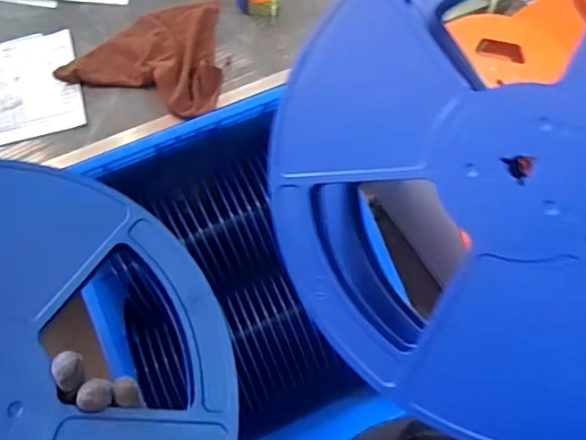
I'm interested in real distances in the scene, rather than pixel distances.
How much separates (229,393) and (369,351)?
0.328 feet

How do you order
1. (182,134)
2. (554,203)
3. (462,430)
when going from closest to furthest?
1. (554,203)
2. (462,430)
3. (182,134)

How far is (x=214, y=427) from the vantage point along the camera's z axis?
359 millimetres

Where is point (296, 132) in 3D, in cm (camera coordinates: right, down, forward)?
(0.2, -6.3, 36.8)

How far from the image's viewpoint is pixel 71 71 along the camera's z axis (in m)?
0.897

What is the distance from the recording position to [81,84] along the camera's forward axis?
909mm

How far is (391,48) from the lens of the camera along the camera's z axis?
34.3cm

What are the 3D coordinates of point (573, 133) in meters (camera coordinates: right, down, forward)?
(0.157, -0.050, 0.298)

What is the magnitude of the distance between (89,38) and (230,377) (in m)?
0.796

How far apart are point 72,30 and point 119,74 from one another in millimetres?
139

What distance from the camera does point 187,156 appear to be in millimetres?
955

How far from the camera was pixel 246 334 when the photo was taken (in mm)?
948

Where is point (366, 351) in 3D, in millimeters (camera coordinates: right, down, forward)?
(47, 84, 358)

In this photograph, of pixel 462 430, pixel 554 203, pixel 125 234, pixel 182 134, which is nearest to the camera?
pixel 554 203

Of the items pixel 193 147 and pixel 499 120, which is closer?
pixel 499 120

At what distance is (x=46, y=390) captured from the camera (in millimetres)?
329

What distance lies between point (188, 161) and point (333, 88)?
0.634 m

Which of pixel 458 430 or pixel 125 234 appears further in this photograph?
pixel 125 234

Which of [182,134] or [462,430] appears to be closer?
[462,430]

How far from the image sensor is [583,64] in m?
0.293

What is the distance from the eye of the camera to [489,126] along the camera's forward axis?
1.024 ft

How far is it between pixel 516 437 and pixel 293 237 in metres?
0.178

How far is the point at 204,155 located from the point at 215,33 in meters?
0.236
